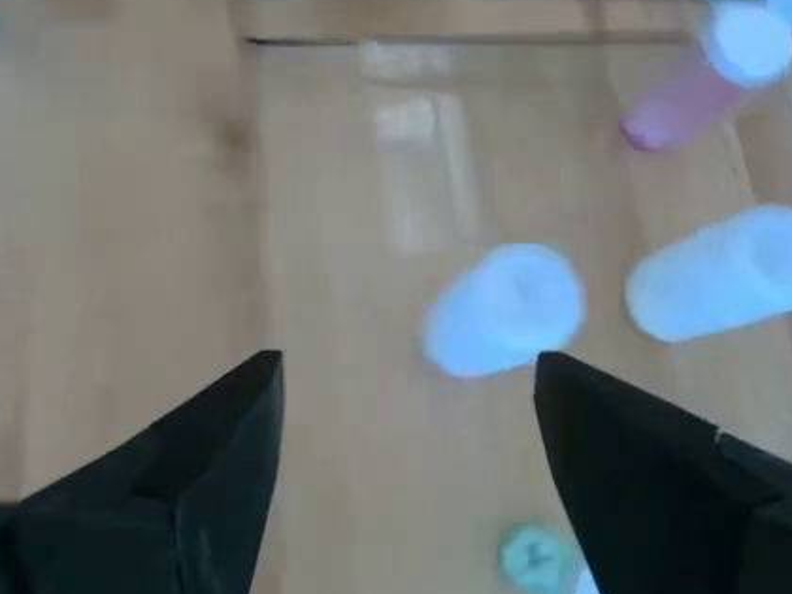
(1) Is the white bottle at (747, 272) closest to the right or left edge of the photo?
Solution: right
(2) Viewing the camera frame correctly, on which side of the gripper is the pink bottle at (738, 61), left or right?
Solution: right
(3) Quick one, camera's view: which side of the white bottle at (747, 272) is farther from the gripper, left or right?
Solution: right
